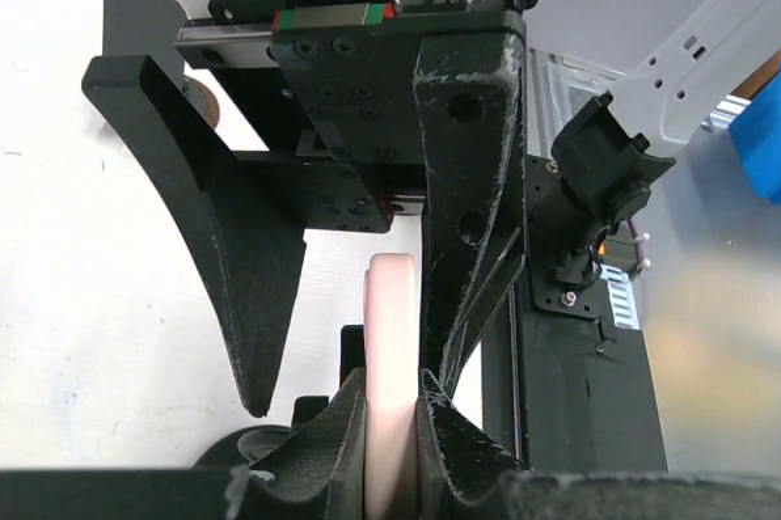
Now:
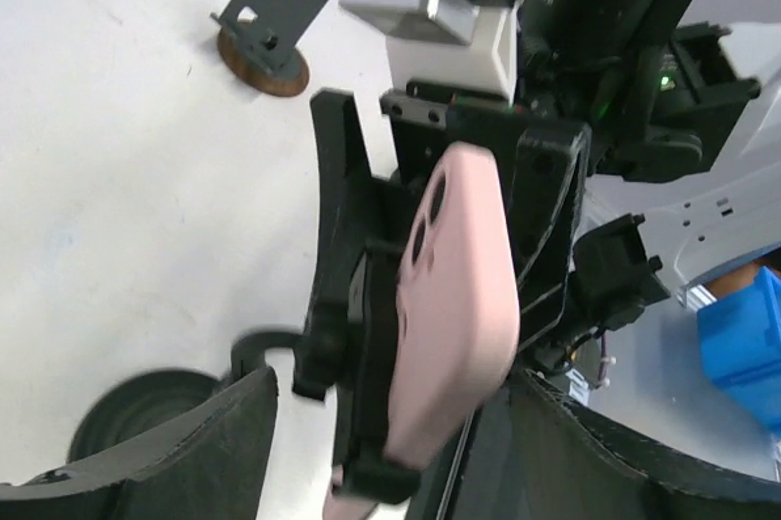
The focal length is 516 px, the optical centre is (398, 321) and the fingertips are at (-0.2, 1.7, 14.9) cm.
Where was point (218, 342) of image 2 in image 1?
[245, 420]
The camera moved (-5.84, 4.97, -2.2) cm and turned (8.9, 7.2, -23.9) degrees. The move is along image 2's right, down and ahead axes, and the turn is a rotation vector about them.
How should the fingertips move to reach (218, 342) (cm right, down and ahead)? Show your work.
Match in image 1: (245, 420)
Lens distortion: small
Without the rotation = (245, 420) rotated by (-8.9, -7.2, 23.9) degrees = (119, 419)
Parallax in x = 119 − 218 = -99 px
Pixels from centre = 119 − 398 = -279 px
Depth = (focal length × move right − pixels from centre × move ahead) ÷ parallax = (516 × (-5.84) − (-279) × (-2.2)) ÷ (-99) = (-3013.44 − 613.8) ÷ (-99) = -3627.24 ÷ (-99) = 36.6 cm
Right of the camera = (x − centre x) × depth ÷ focal length = (218 − 398) × 36.6 ÷ 516 = -12.8 cm
Down from the camera = (y − centre y) × depth ÷ focal length = (342 − 321) × 36.6 ÷ 516 = 1.5 cm
From the fingertips = (right, down, depth) − fingertips = (-12.8, 1.5, 36.6) − (-0.2, 1.7, 14.9) = (-12.6, -0.2, 21.7) cm
Would the fingertips close on that exact spot? no
